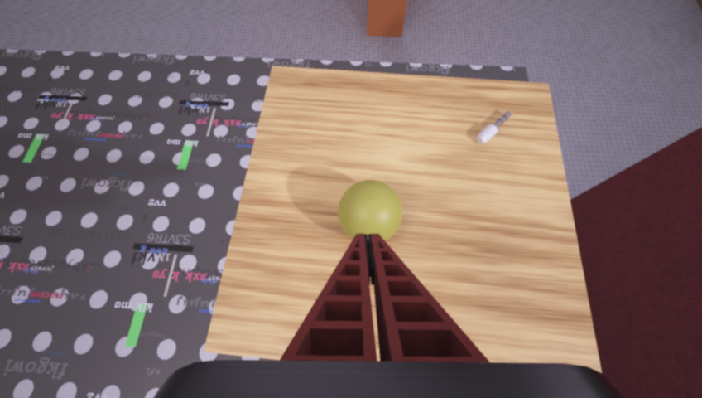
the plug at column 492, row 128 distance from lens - 31.9 centimetres
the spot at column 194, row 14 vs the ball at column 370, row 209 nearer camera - The ball at column 370, row 209
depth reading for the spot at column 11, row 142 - 33.5 centimetres
